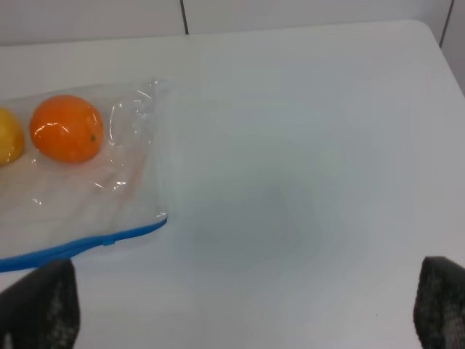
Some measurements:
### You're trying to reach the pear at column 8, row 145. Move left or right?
Left

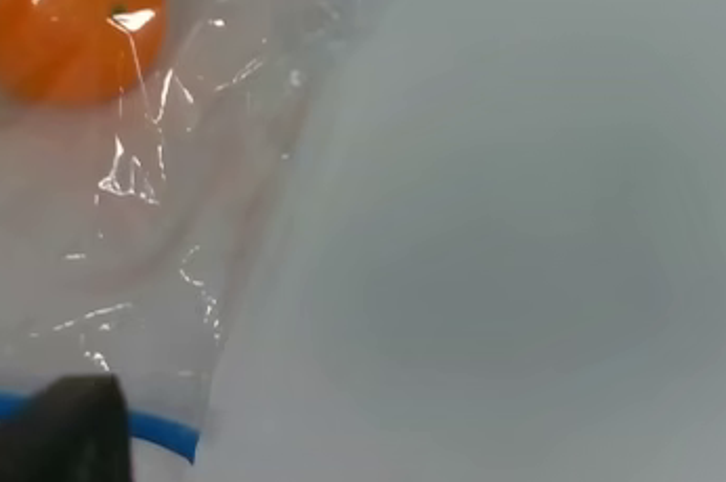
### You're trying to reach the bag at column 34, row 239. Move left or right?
Left

